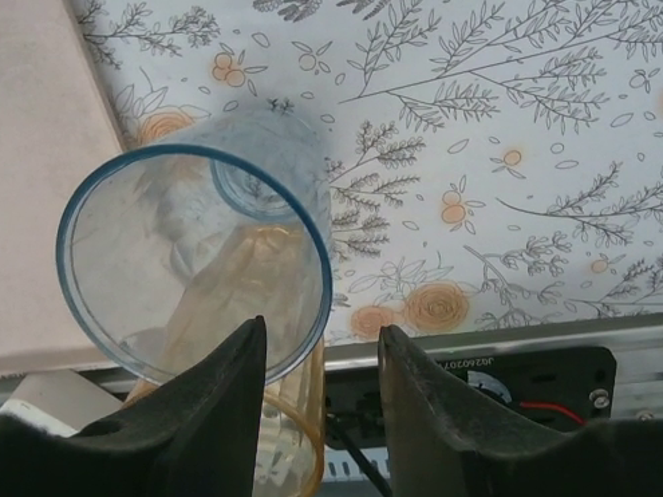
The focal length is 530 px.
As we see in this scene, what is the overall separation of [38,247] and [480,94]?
0.880ft

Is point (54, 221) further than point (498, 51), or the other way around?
point (54, 221)

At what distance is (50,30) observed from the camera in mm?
253

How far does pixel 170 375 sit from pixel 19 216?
201mm

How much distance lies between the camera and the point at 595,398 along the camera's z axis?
1.137 feet

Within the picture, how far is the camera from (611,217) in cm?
29.1

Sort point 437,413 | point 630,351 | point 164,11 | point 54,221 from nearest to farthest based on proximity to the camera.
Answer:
point 437,413
point 164,11
point 54,221
point 630,351

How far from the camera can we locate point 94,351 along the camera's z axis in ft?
1.182

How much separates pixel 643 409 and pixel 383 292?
20.7 centimetres

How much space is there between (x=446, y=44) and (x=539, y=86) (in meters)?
0.050

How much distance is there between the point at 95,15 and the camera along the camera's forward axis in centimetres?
25.2

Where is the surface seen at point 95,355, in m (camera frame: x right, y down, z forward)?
(-0.164, 0.075, 0.362)

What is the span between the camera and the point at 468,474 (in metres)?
0.054

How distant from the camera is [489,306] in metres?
0.325

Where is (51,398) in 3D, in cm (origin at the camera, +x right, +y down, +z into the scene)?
(-18.9, 10.2, 34.9)

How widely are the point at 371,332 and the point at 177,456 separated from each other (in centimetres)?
28.7

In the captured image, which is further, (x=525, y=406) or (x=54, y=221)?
(x=525, y=406)

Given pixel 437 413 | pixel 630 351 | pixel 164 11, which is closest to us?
pixel 437 413

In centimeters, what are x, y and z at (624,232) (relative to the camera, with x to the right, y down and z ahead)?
(16.4, -0.9, 29.5)

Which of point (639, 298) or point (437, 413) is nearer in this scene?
point (437, 413)

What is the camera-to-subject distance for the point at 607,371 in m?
0.335

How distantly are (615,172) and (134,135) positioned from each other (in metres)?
0.255

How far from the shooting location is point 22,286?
0.334 m
